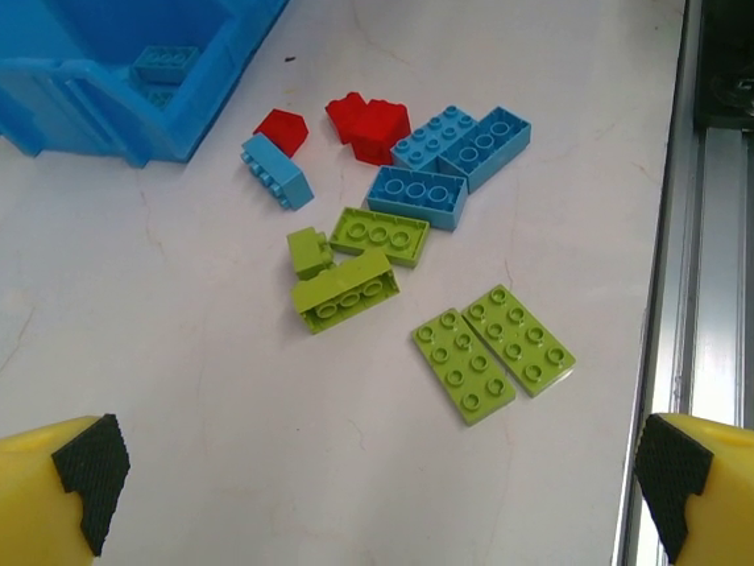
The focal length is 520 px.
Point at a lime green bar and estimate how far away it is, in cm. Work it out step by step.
Location: (535, 358)
Edge pixels: (482, 297), (555, 381)
Apparent size = √((555 − 482)² + (381 − 297)²) = 111 px
Physical size ≈ 6.4 cm
Distance from the camera = focal length × physical size / apparent size = 520 × 6.4 / 111 = 30.0 cm
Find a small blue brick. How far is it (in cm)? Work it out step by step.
Location: (276, 170)
Edge pixels: (248, 140), (305, 203)
Apparent size = √((305 − 248)² + (203 − 140)²) = 85 px
Physical size ≈ 6.9 cm
Distance from the camera = focal length × physical size / apparent size = 520 × 6.9 / 85 = 42.2 cm
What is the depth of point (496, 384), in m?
0.286
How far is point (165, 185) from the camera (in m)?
0.447
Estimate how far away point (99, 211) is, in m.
0.447
